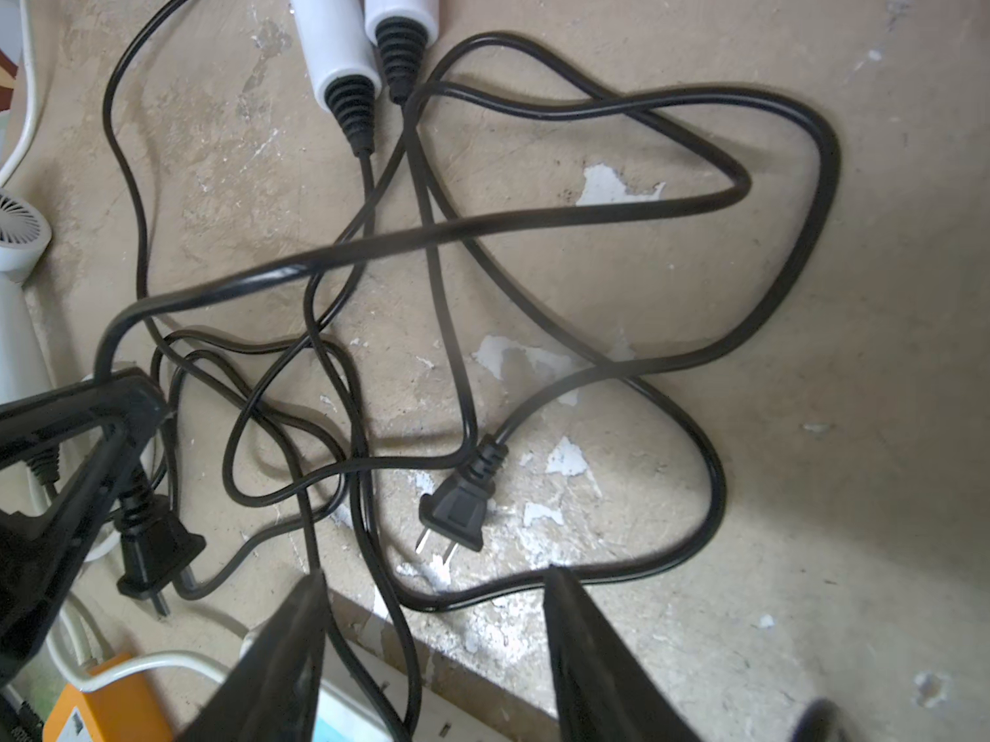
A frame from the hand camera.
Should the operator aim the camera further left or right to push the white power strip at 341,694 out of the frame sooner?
Right.
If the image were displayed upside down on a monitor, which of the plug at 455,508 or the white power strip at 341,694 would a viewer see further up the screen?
The white power strip.
